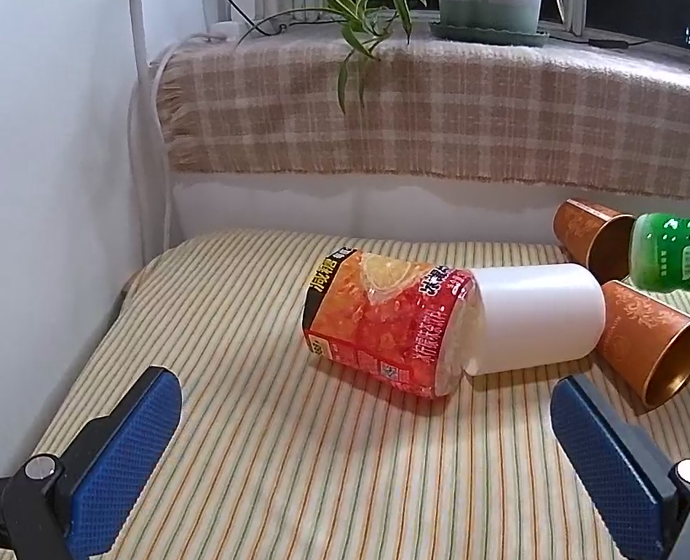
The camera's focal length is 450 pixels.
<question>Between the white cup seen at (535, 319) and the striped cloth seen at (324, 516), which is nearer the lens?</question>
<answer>The striped cloth</answer>
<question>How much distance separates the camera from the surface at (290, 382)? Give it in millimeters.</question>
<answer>305 mm</answer>
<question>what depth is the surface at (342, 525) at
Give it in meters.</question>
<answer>0.217 m</answer>
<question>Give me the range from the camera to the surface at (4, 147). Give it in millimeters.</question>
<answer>258 mm</answer>
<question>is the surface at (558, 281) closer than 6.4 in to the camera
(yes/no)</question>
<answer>No</answer>
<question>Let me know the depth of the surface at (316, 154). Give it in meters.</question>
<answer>0.444 m</answer>
